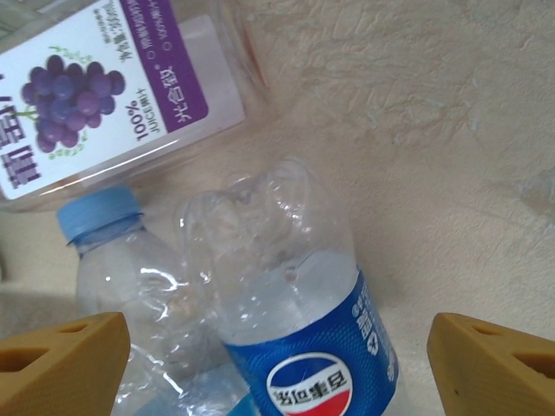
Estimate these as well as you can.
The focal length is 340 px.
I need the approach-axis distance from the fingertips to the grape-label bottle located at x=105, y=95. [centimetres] 5.8
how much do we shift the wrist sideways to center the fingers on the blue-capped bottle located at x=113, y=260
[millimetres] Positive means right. -67
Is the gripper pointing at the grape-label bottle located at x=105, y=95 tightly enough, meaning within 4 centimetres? No
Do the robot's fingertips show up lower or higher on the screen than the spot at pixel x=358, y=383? Higher
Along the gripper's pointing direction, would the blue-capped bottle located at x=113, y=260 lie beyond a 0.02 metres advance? Yes
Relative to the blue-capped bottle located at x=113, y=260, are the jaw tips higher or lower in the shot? Lower
